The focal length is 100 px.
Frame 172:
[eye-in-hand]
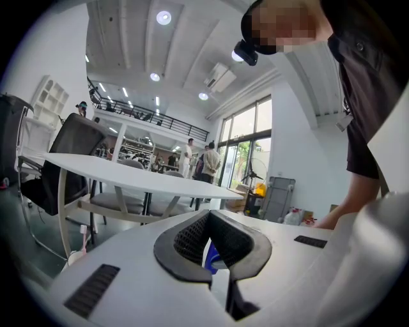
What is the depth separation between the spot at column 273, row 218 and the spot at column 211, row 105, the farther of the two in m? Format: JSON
{"result_m": 3.98}
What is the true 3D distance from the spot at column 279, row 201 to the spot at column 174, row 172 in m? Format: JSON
{"result_m": 2.26}
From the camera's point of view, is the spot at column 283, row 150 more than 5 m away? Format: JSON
{"result": false}
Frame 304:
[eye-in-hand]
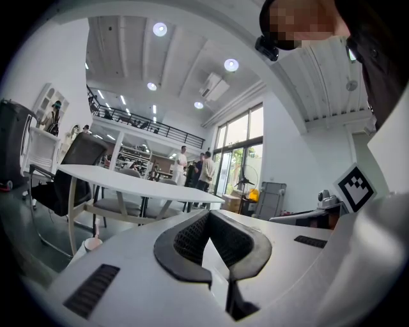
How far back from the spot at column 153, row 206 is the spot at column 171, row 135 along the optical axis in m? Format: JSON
{"result_m": 4.64}
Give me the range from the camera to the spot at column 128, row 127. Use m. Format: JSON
{"result_m": 4.44}
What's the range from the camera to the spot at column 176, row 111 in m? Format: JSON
{"result_m": 5.60}
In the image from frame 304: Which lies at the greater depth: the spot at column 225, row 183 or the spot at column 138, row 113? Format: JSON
{"result": "spot at column 138, row 113"}
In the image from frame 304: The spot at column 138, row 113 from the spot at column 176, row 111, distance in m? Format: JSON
{"result_m": 2.55}
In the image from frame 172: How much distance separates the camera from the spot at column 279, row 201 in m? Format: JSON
{"result_m": 1.79}
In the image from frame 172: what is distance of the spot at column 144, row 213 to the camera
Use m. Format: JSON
{"result_m": 0.67}
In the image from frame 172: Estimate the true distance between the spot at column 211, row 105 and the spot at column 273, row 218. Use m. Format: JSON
{"result_m": 6.55}
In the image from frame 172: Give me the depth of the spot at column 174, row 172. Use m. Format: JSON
{"result_m": 1.17}
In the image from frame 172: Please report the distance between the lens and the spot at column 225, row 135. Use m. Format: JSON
{"result_m": 5.28}
